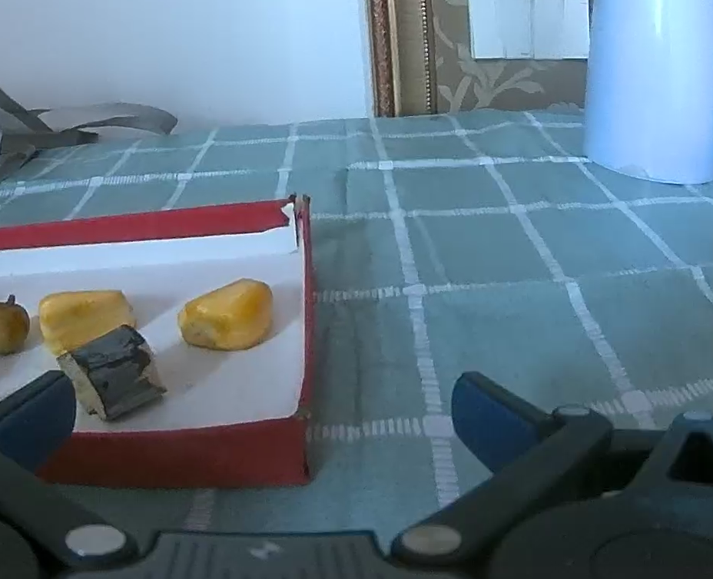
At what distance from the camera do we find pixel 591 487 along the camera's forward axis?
0.085 metres

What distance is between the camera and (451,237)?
0.376m

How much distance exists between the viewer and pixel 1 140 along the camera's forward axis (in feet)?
1.648

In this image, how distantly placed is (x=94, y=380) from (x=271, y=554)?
7.11 inches

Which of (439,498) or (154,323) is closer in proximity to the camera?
(439,498)

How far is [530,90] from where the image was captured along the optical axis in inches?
28.14

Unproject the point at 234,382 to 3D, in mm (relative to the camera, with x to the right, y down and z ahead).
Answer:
(-54, 42, 252)

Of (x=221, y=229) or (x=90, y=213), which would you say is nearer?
(x=221, y=229)

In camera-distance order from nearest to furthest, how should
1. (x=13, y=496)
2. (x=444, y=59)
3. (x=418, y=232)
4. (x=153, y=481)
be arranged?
1. (x=13, y=496)
2. (x=153, y=481)
3. (x=418, y=232)
4. (x=444, y=59)

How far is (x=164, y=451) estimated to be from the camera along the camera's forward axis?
0.183 metres

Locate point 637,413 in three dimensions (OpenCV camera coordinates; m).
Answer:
(0.123, 0.055, 0.224)

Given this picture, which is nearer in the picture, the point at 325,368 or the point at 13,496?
the point at 13,496

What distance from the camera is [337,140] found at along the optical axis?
0.576 m

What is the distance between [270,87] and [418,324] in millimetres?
594

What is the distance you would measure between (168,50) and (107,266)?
0.525 meters

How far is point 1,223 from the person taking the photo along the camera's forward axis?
1.409 feet

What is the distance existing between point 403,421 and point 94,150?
52.7cm

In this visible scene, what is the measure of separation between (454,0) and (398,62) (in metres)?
0.112

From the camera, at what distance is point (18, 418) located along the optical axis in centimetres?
9.1

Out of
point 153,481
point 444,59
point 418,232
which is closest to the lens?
point 153,481

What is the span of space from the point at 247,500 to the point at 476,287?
18.0 cm

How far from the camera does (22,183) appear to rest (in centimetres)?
50.1

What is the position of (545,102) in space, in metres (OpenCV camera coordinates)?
(0.265, -0.246, 0.724)
